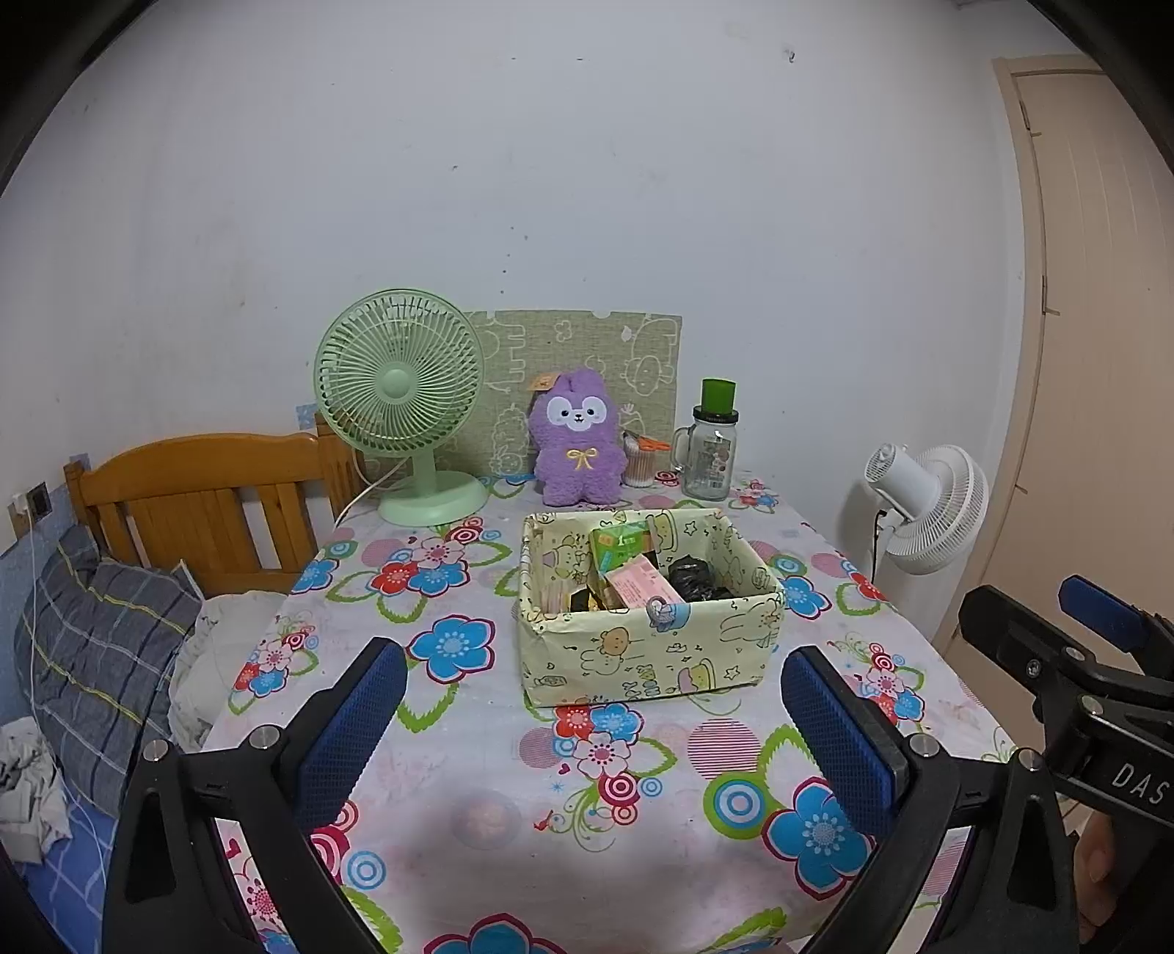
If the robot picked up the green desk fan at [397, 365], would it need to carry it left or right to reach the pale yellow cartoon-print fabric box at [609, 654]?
Right

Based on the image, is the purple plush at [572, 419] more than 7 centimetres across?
Yes

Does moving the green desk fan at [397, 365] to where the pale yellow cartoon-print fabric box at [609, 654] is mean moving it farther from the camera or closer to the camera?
Closer

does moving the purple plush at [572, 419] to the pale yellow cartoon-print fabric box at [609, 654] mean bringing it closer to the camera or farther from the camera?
Closer

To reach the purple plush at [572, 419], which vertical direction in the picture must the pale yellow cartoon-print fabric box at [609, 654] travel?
Up

